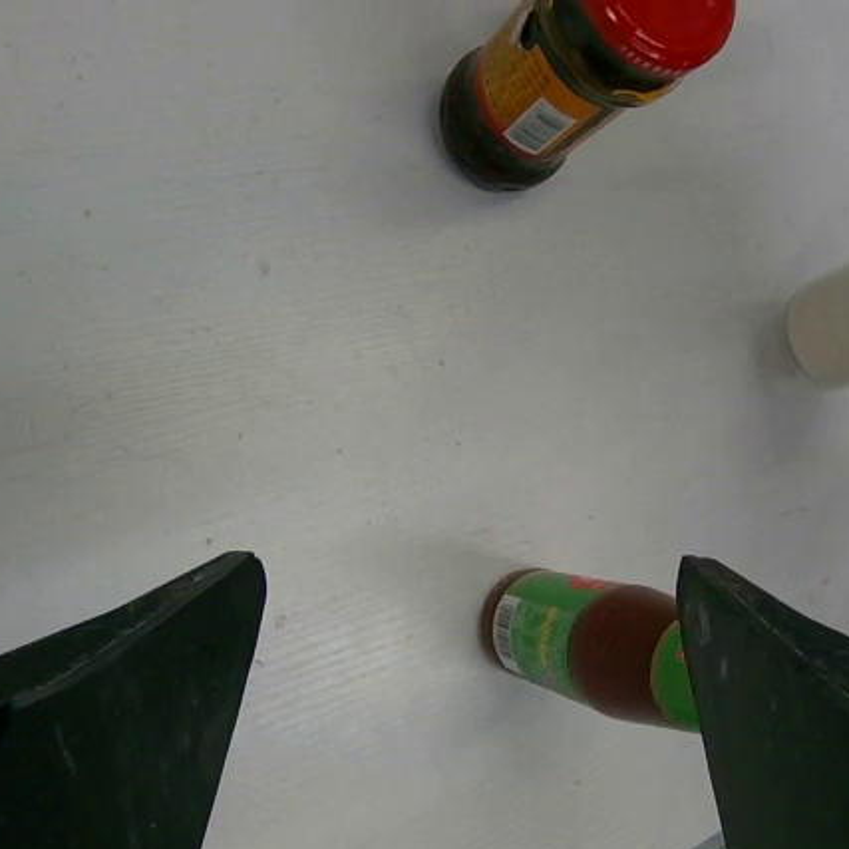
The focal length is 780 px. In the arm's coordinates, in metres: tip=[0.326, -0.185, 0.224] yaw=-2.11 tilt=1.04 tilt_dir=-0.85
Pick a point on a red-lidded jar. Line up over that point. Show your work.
Red-lidded jar: at (569, 64)
Where the gripper would land: (258, 558)
Gap right in the image ≈ 0.083 m
Gap up in the image ≈ 0.180 m
Image right, in the arm's axes = (cos(yaw), sin(yaw)) = (cos(-2.11), sin(-2.11)) = (-0.513, -0.858)
Image up, in the arm's axes = (-sin(yaw), cos(yaw)) = (0.858, -0.513)
Move = gap right × image right + gap up × image up = 0.083 × (-0.513, -0.858) + 0.180 × (0.858, -0.513) = (0.112, -0.164) m
Target = tip + move = (0.326, -0.185) + (0.112, -0.164) = (0.438, -0.349) m
Distance to move = √(0.112² + (-0.164)²) = 0.199 m
Already lined up (within 0.02 m)? 0.199 ≥ 0.02, so no
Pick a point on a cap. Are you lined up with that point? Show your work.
Cap: at (657, 34)
Where the gripper would land: (258, 558)
Gap right in the image ≈ 0.098 m
Gap up in the image ≈ 0.179 m
Image right, in the arm's axes = (cos(yaw), sin(yaw)) = (cos(-2.11), sin(-2.11)) = (-0.513, -0.858)
Image up, in the arm's axes = (-sin(yaw), cos(yaw)) = (0.858, -0.513)
Move = gap right × image right + gap up × image up = 0.098 × (-0.513, -0.858) + 0.179 × (0.858, -0.513) = (0.103, -0.176) m
Target = tip + move = (0.326, -0.185) + (0.103, -0.176) = (0.429, -0.361) m
Distance to move = √(0.103² + (-0.176)²) = 0.204 m
Lined up (within 0.02 m)? 0.204 ≥ 0.02, so no
